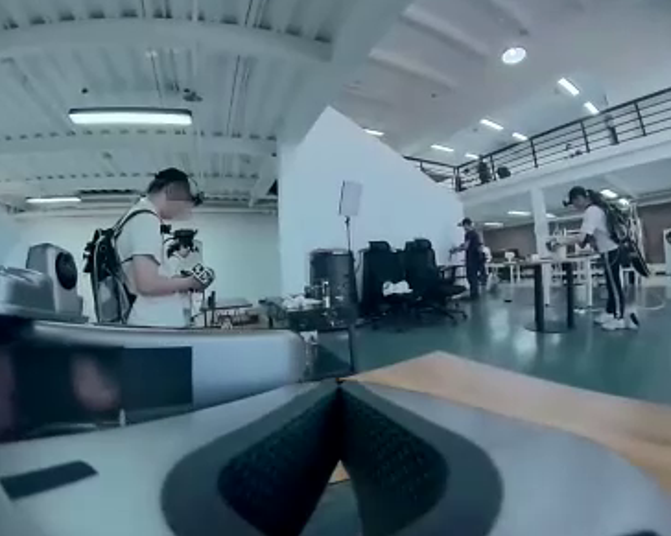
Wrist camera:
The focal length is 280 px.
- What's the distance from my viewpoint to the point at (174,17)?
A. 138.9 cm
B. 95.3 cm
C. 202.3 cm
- A. 138.9 cm
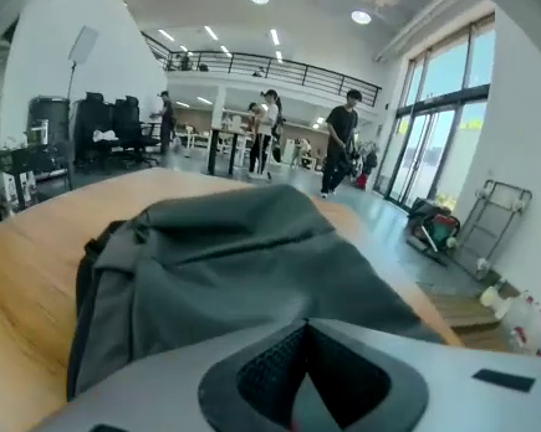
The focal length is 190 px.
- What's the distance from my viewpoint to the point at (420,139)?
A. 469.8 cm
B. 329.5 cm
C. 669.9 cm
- B. 329.5 cm
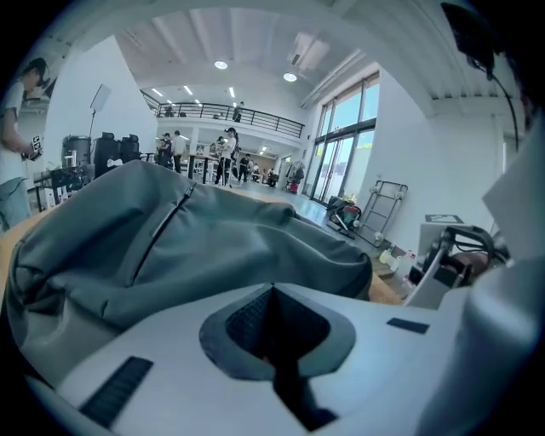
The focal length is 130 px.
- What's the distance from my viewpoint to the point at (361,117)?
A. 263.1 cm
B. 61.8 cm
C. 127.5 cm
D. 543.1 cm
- A. 263.1 cm
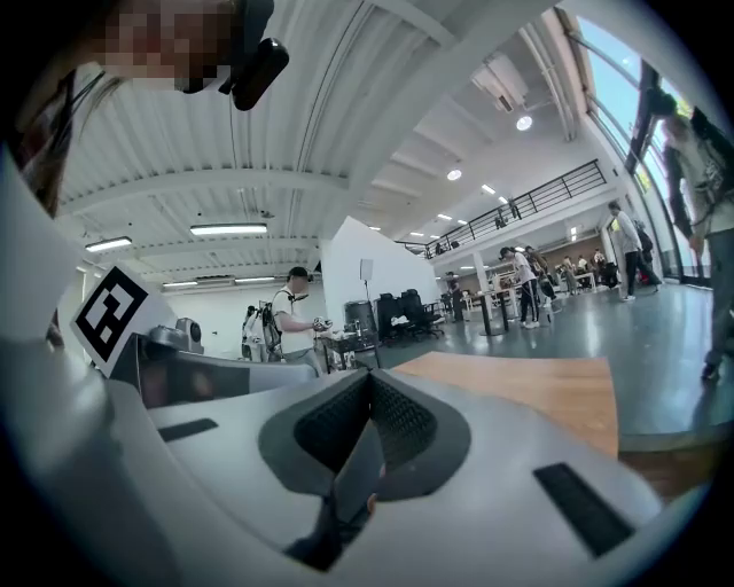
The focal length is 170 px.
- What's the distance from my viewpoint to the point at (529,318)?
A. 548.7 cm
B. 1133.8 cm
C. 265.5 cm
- C. 265.5 cm
